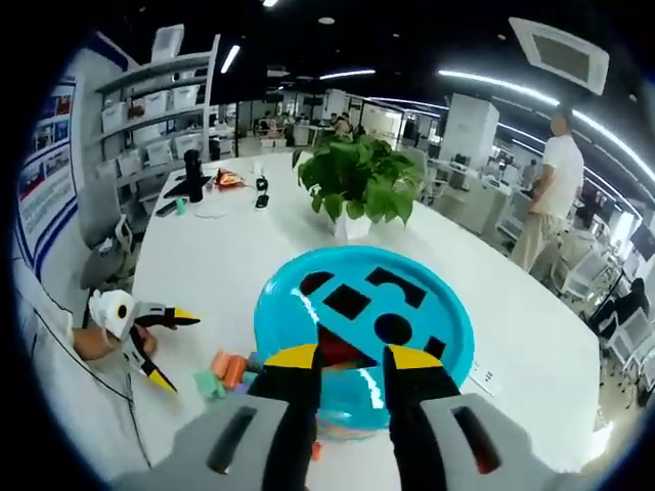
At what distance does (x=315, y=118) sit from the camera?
5.066 m

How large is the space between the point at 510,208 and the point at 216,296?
2.763 meters

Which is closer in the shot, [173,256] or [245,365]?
[245,365]

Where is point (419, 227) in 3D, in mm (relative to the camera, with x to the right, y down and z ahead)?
(275, -82, 765)

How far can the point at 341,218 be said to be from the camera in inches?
22.04

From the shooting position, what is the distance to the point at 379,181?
44.6cm

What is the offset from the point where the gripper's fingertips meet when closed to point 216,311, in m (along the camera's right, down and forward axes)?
(-0.264, 0.066, 0.229)

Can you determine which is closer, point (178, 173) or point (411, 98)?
point (178, 173)

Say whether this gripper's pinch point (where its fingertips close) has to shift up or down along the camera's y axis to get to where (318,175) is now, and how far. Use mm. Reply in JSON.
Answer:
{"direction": "up", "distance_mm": 236}

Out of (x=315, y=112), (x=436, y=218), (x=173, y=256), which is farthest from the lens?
(x=315, y=112)

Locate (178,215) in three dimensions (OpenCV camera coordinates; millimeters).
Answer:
(-625, -130, 624)

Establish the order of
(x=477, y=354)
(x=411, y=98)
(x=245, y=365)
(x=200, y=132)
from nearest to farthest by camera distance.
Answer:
(x=245, y=365) → (x=477, y=354) → (x=200, y=132) → (x=411, y=98)

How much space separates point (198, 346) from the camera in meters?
0.286

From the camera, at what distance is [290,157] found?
148.1cm

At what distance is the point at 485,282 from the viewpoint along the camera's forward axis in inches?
21.41

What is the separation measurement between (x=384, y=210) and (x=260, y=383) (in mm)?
434

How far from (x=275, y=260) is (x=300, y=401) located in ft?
1.568

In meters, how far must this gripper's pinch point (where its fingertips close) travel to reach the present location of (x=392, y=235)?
0.583

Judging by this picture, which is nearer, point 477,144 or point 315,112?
point 477,144

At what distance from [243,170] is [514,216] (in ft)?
8.817

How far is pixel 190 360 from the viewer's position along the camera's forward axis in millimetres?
259

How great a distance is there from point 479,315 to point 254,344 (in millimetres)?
497

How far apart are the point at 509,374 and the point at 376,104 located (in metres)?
6.052

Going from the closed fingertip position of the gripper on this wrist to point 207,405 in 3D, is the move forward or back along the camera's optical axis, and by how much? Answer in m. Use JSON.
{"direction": "forward", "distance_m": 0.079}

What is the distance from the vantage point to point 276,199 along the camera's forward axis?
79.8 cm

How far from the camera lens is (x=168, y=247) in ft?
1.571

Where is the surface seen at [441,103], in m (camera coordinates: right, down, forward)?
(2.301, -3.482, 3.882)
